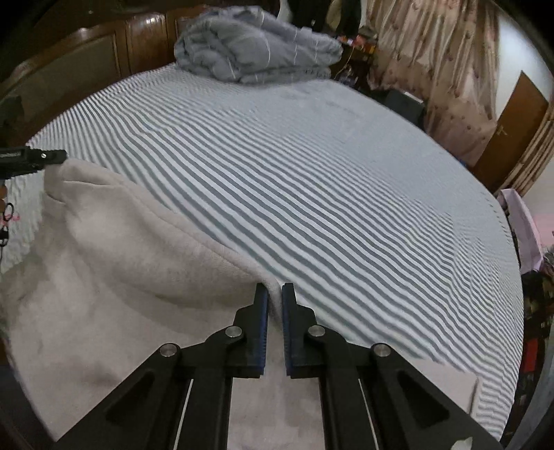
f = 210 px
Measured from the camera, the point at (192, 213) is 294 millimeters away.
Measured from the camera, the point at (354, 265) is 295 millimeters away.
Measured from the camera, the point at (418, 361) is 216 millimeters away.
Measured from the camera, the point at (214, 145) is 390 millimeters away.
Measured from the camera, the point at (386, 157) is 507 millimeters away.
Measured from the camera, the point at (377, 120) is 682 millimeters away.
